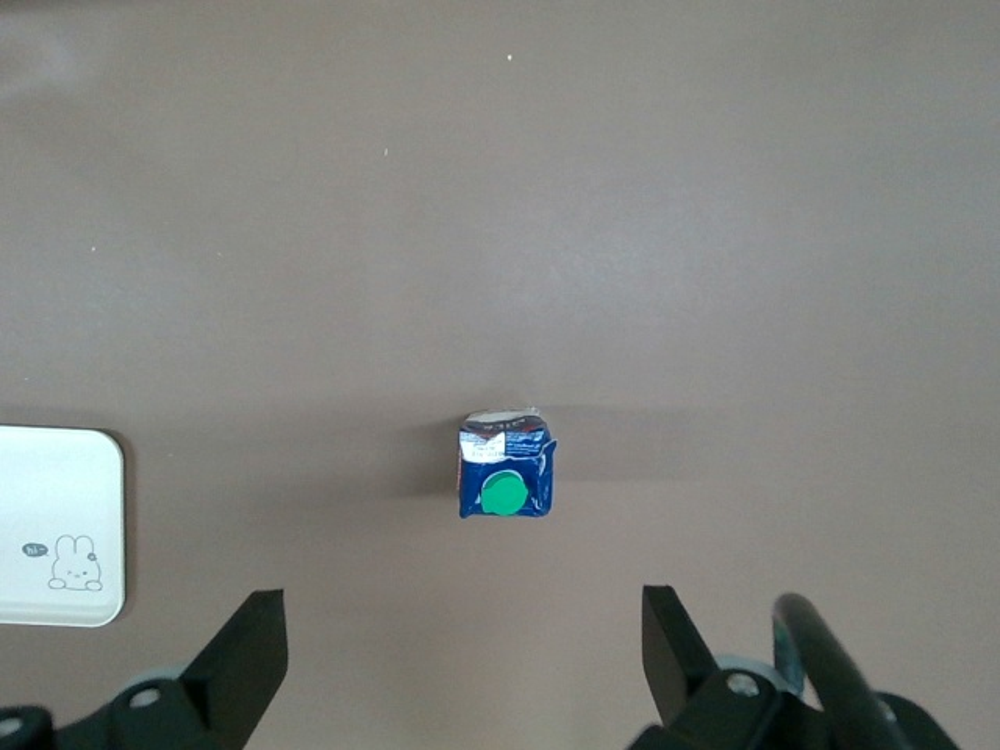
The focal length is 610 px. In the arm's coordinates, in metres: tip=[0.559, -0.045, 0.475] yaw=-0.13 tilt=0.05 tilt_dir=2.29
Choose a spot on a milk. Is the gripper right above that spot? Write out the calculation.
Milk: at (503, 466)
Spot straight below the gripper: (507, 398)
Gap right in the picture ≈ 0.002 m
Gap up in the picture ≈ -0.029 m
Picture right, in the arm's axes = (cos(yaw), sin(yaw)) = (cos(-0.13), sin(-0.13)) = (0.992, -0.130)
Picture up, in the arm's axes = (-sin(yaw), cos(yaw)) = (0.130, 0.992)
Move = gap right × picture right + gap up × picture up = 0.002 × (0.992, -0.130) + (-0.029) × (0.130, 0.992) = (-0.002, -0.029) m
New position = tip + move = (0.559, -0.045) + (-0.002, -0.029) = (0.557, -0.074) m
Distance to move = √((-0.002)² + (-0.029)²) = 0.029 m
Lined up (within 0.02 m)? 0.029 ≥ 0.02, so no
